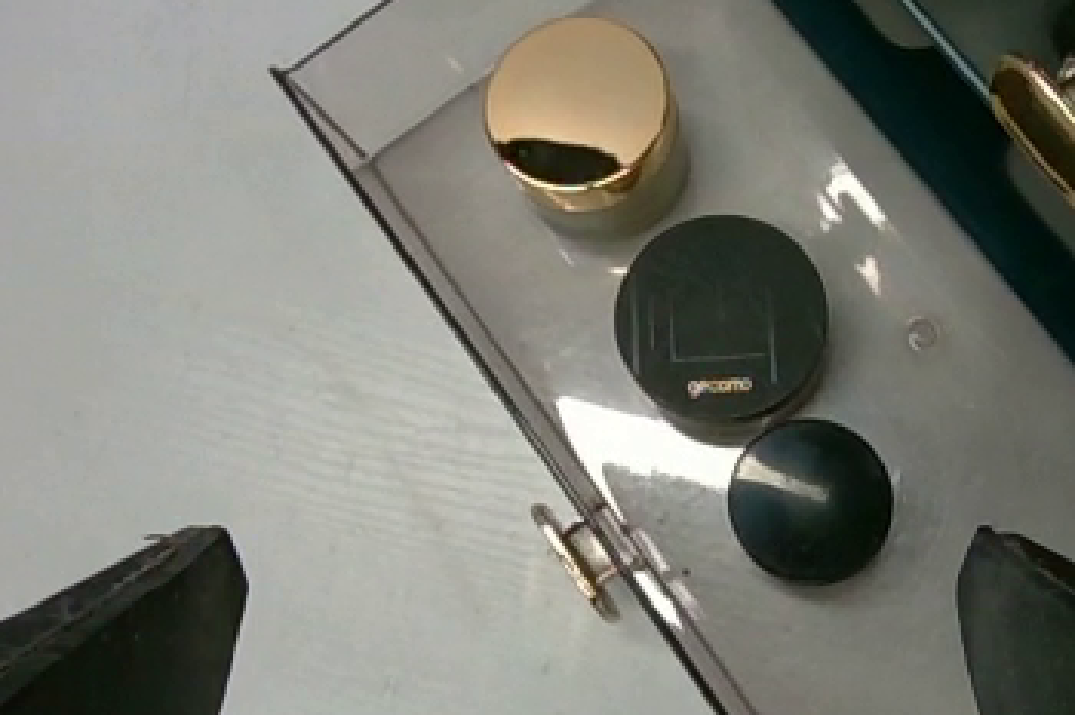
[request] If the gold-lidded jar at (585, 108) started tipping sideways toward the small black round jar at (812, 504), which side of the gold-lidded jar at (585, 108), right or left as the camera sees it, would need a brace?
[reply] Right
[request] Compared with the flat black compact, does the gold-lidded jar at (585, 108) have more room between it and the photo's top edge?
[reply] No
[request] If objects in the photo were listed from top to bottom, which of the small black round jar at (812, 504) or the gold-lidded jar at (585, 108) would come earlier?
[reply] The gold-lidded jar
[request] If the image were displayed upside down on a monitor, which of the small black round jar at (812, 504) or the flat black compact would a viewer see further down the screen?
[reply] The flat black compact
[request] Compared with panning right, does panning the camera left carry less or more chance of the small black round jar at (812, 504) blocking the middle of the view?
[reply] Less
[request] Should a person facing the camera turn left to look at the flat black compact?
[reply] Yes
